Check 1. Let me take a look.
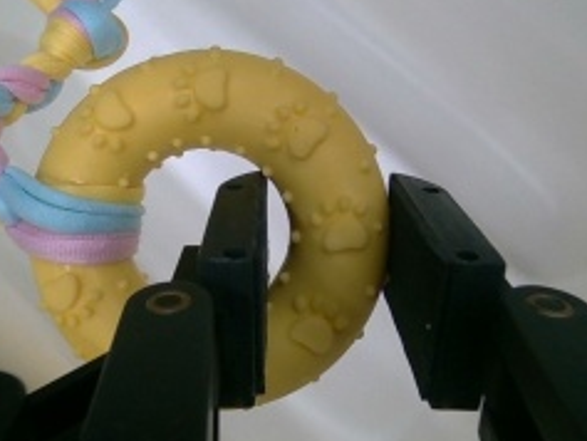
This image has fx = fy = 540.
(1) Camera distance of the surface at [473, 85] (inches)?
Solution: 9.2
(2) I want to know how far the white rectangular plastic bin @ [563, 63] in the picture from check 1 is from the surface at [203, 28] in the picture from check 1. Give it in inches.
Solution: 6.2
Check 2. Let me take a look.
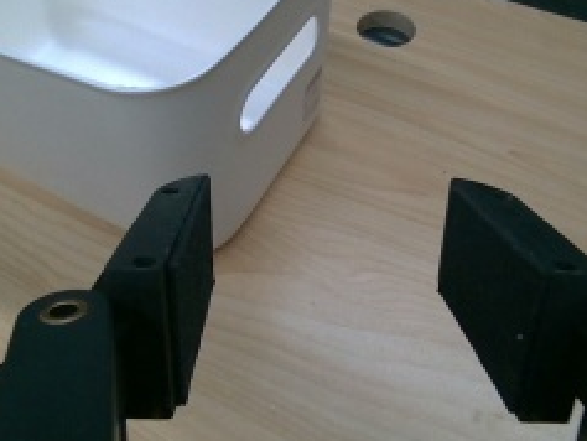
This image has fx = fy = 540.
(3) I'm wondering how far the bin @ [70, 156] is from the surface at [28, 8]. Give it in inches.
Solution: 8.1
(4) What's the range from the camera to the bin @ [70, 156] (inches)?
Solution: 11.1
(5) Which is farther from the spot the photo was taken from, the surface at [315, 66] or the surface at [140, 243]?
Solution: surface at [315, 66]
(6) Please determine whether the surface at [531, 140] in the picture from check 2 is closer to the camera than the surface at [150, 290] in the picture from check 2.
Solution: No.
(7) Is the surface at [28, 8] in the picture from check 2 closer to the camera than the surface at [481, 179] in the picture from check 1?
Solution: No.
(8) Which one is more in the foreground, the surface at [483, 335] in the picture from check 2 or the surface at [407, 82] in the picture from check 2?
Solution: surface at [483, 335] in the picture from check 2
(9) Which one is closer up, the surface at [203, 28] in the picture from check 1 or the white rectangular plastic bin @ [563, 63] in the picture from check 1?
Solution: white rectangular plastic bin @ [563, 63] in the picture from check 1
